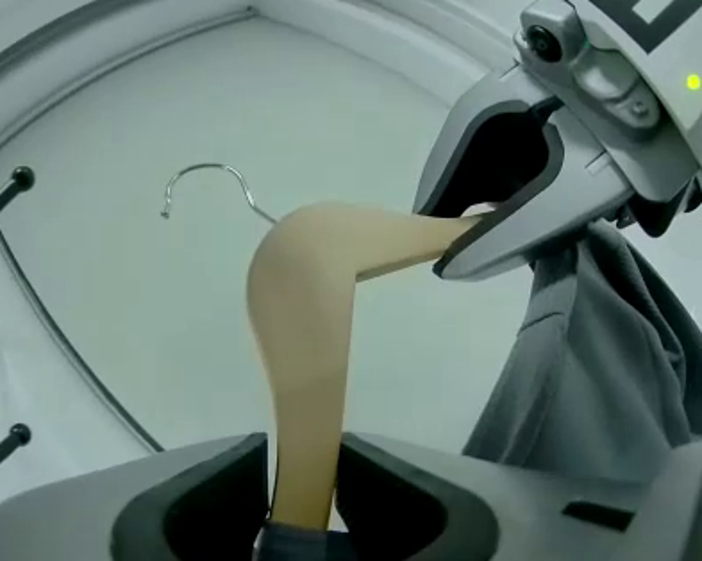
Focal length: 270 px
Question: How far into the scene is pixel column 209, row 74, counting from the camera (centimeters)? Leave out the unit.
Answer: 84.4

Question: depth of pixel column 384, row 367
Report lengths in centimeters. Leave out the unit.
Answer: 62.1

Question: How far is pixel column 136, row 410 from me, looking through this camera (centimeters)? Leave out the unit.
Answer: 39.7

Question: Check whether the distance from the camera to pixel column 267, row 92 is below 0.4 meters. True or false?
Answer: false

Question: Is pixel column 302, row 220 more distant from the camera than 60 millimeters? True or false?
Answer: true

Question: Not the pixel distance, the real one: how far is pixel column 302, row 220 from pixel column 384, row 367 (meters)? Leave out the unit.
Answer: 0.563

